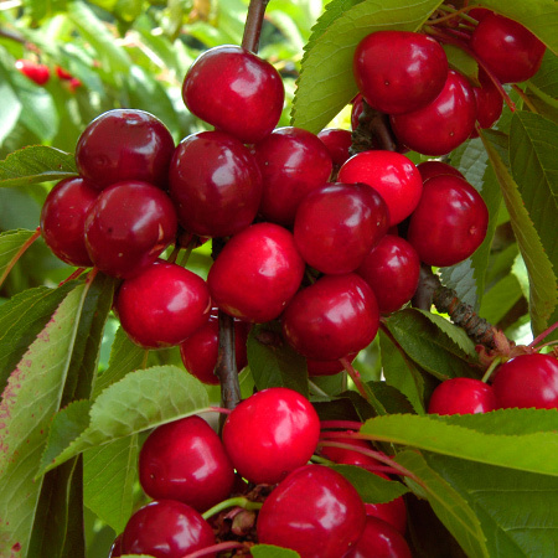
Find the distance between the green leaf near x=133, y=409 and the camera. 227 millimeters
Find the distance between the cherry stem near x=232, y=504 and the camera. 233 millimeters
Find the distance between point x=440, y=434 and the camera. 222 millimeters
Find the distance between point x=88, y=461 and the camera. 292 millimeters
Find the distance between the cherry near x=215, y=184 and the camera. 244 millimeters
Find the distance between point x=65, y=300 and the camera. 260 millimeters
